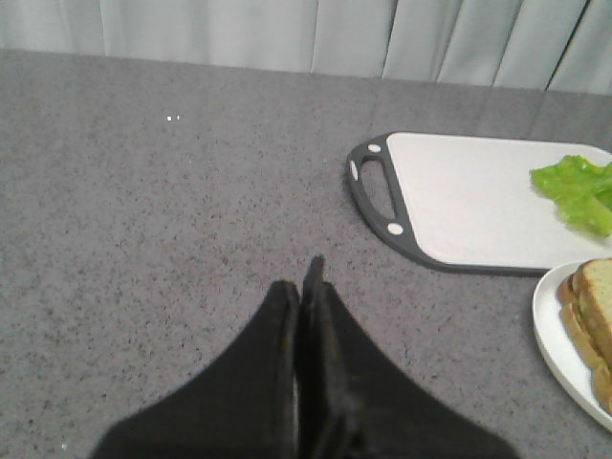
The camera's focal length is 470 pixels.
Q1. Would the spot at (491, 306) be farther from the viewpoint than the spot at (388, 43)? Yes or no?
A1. no

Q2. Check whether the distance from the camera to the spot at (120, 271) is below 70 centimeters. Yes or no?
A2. yes

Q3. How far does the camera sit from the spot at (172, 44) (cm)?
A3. 71.7 centimeters

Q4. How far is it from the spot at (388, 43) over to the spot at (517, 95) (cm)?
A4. 22.5 centimeters

